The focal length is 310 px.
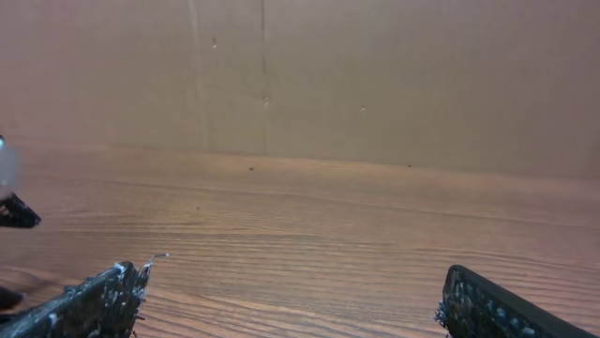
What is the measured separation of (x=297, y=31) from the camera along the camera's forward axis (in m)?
0.556

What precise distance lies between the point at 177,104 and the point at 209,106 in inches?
2.84

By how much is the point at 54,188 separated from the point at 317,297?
0.498m

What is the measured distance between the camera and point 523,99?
539 millimetres

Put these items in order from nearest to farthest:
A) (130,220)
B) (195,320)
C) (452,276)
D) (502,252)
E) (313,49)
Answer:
(452,276) < (195,320) < (502,252) < (130,220) < (313,49)

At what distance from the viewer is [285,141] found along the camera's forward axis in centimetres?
64.0

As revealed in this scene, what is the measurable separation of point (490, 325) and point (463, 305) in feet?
0.035

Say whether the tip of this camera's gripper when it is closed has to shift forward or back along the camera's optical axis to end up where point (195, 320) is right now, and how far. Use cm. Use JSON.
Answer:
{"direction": "forward", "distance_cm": 19.6}

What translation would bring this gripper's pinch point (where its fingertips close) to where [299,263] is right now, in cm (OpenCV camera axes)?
(0.3, 7.9, 26.8)

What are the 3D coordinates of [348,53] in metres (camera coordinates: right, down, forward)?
(0.093, -0.209, 0.556)

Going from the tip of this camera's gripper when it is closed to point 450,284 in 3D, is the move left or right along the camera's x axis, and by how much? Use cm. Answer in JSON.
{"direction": "right", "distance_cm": 4.6}

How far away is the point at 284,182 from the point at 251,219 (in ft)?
0.402

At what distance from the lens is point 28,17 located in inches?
24.65

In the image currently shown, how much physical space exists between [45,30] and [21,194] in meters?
0.362

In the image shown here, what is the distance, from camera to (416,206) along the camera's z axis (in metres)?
0.478

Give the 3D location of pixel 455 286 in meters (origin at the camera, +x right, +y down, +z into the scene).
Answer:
(0.046, 0.035, 0.088)

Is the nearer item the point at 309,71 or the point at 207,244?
the point at 207,244

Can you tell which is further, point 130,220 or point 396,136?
point 396,136

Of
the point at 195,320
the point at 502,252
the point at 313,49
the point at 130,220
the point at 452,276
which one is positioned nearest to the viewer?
the point at 452,276

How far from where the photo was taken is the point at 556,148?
560 mm

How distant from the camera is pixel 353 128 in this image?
60.6cm

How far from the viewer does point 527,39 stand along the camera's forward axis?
504 mm

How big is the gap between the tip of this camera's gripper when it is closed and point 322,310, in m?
0.235

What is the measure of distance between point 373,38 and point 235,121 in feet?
1.027

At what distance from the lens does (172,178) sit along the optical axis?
1.831ft

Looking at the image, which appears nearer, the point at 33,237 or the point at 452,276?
the point at 452,276

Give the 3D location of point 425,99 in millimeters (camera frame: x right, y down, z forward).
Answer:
(238, -126, 565)
